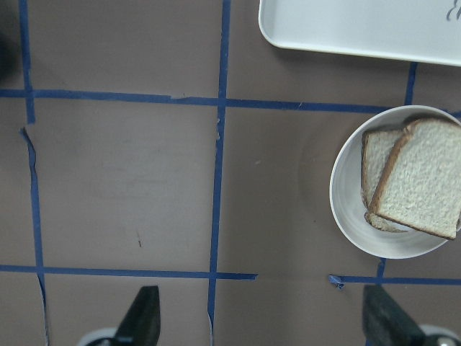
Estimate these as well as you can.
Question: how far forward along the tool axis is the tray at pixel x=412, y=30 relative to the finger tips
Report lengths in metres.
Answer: 0.272 metres.

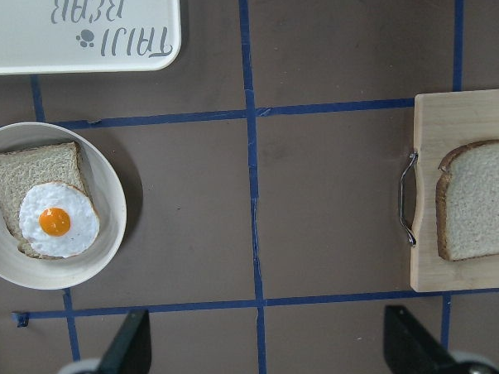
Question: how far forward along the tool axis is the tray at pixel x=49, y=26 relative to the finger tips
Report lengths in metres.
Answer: 0.287 metres.

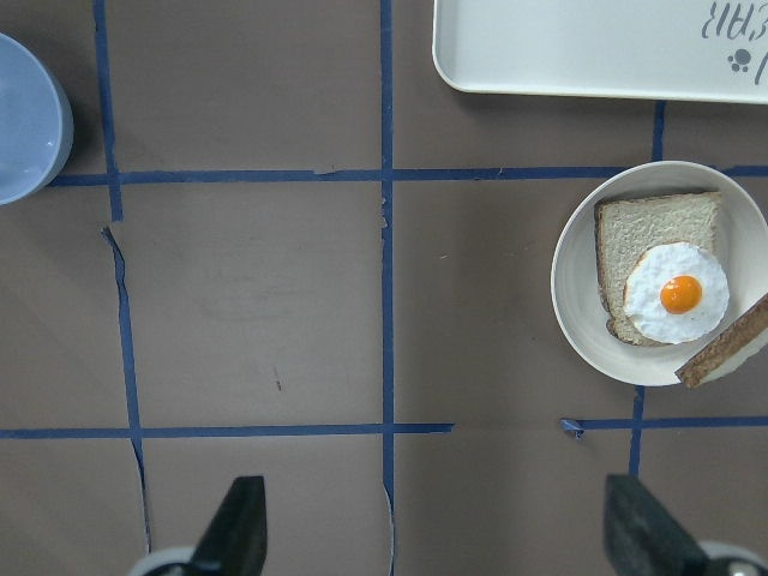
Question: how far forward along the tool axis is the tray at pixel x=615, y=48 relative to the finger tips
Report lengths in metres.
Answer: 0.340 metres.

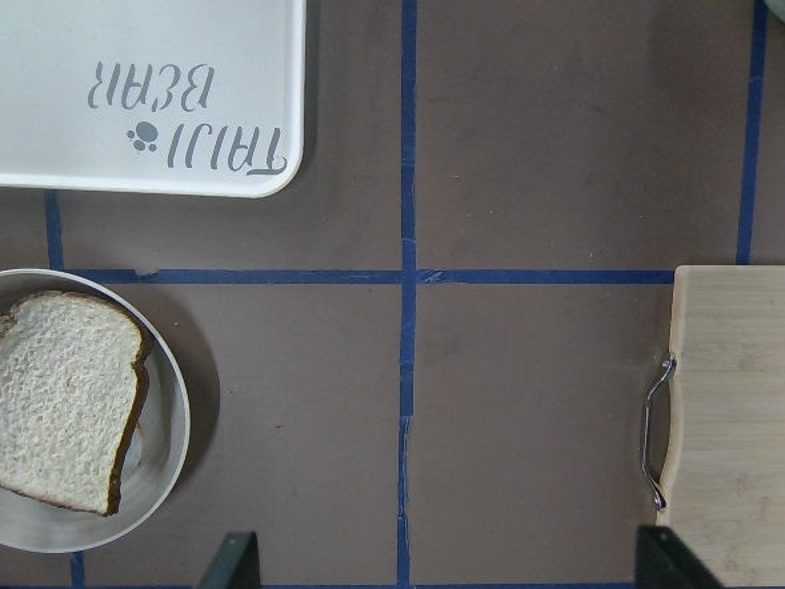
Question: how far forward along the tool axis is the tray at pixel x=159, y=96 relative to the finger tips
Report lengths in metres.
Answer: 0.271 metres.

